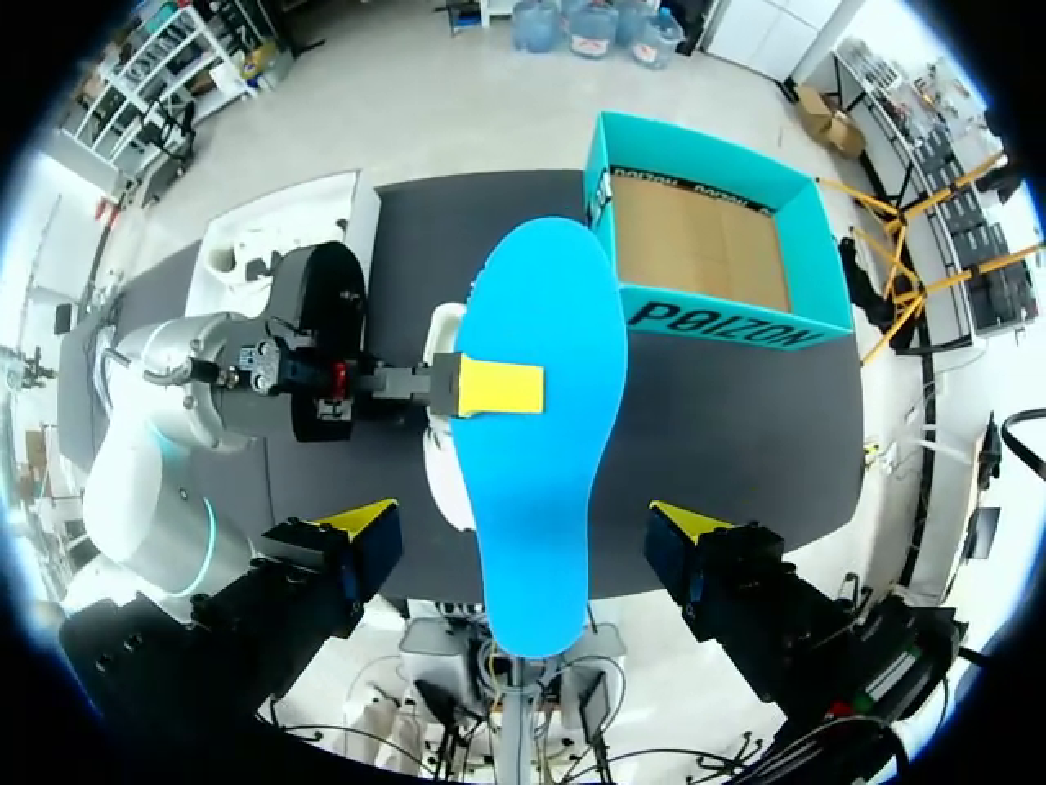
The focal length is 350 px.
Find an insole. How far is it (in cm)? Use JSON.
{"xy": [546, 301], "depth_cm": 17.1}
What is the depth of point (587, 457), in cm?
16.5
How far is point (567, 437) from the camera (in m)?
0.165
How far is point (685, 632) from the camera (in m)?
1.161
